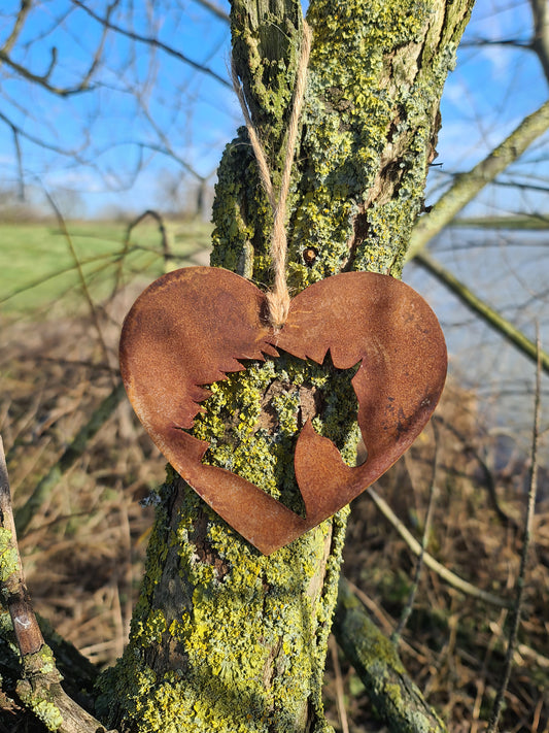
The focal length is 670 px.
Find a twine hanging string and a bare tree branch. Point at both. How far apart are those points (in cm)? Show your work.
Twine hanging string: at (278, 206), depth ≈ 22.8 cm
Bare tree branch: at (431, 559), depth ≈ 46.7 cm
Offset across the image ≈ 21.8 cm
Depth offset = 46.7 - 22.8 = 23.9 cm
Total distance = √(offset across the image² + depth offset²) = √(21.8² + 23.9²) = 32.3 cm
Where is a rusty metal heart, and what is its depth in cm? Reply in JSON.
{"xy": [315, 326], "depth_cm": 23.7}
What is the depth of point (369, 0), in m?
0.23
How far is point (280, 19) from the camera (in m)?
0.23
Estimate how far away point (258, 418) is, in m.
0.24
